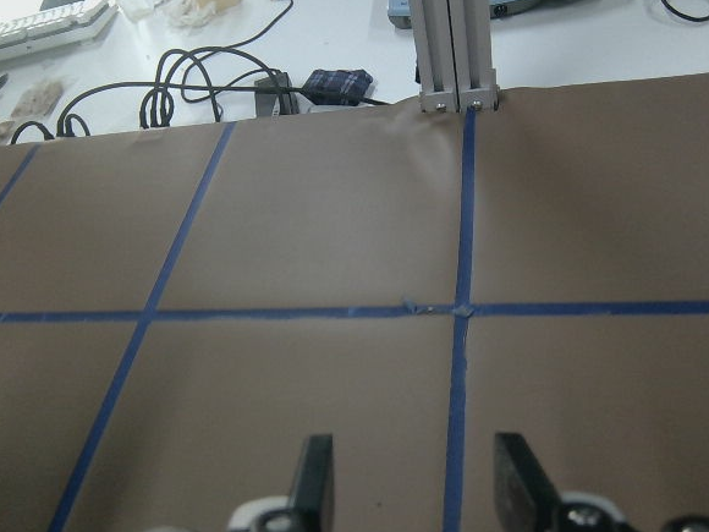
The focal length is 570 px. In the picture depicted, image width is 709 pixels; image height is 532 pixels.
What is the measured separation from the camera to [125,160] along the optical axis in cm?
59.8

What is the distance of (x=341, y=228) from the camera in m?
0.465

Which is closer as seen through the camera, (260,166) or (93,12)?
(260,166)

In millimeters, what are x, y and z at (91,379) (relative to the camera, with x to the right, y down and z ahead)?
(-195, 84, 428)

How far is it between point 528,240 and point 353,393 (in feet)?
0.553

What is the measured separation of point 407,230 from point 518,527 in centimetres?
32.9

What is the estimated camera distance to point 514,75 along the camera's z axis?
0.657m

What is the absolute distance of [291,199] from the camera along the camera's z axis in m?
0.500

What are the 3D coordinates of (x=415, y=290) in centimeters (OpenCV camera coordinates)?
(4.4, 1.8, 40.9)

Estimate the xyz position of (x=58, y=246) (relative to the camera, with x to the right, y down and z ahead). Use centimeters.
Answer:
(-27.6, -1.8, 53.6)

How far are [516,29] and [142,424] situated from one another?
62.3 centimetres

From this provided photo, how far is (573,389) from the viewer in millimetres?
337

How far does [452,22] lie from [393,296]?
0.224m

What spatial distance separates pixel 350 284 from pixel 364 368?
73 mm

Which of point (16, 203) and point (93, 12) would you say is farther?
point (93, 12)

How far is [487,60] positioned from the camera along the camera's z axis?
47.1 cm

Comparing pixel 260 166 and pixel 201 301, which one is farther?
pixel 260 166

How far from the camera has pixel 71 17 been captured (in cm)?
96.8

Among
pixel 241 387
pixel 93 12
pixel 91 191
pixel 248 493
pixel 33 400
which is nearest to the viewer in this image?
pixel 248 493

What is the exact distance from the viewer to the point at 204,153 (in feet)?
1.881

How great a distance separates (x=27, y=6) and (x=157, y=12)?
14.13 inches

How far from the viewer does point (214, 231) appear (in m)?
0.498

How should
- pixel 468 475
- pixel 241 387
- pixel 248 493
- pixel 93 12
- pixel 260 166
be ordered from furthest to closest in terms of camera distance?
1. pixel 93 12
2. pixel 260 166
3. pixel 241 387
4. pixel 248 493
5. pixel 468 475
